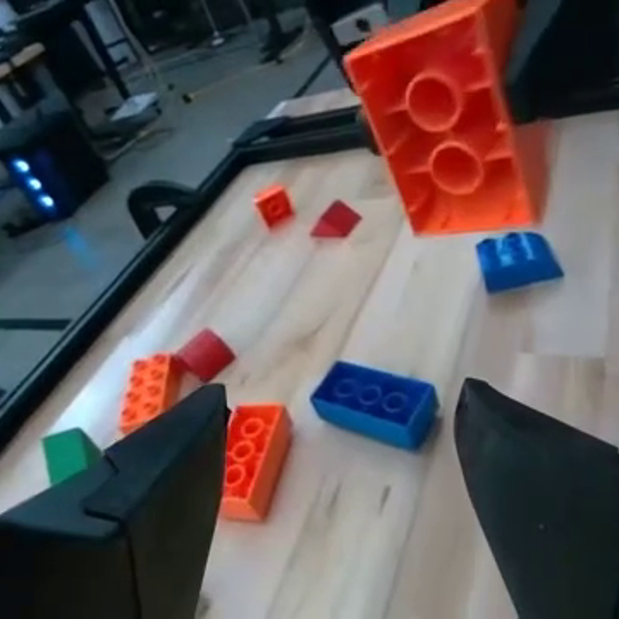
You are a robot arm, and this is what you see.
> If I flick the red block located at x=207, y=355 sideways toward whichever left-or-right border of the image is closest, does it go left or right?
left
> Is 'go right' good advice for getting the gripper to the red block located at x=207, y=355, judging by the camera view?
no
